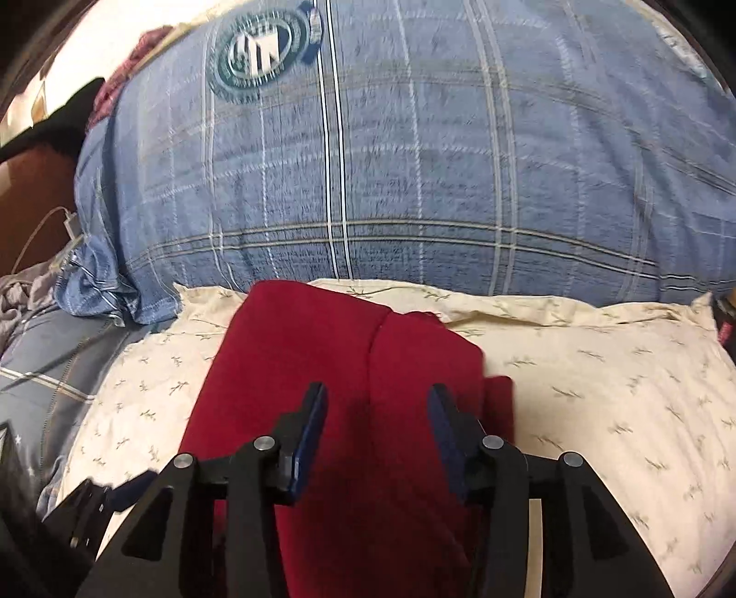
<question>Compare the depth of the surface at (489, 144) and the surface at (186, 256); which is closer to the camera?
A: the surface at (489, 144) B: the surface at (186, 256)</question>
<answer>A</answer>
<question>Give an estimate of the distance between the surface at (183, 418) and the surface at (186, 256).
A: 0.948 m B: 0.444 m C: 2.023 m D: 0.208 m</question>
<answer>D</answer>
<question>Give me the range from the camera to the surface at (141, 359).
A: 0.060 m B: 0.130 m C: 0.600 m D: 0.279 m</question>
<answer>D</answer>
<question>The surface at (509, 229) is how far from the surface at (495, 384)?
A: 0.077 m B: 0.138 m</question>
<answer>B</answer>
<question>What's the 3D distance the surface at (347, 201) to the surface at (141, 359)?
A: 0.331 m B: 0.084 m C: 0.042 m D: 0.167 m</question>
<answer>A</answer>
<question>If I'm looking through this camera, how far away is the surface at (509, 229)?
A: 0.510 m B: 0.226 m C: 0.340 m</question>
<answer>B</answer>
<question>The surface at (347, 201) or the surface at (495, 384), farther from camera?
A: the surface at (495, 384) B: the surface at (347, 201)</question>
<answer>B</answer>
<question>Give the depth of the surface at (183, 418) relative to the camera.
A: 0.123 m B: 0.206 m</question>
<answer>B</answer>
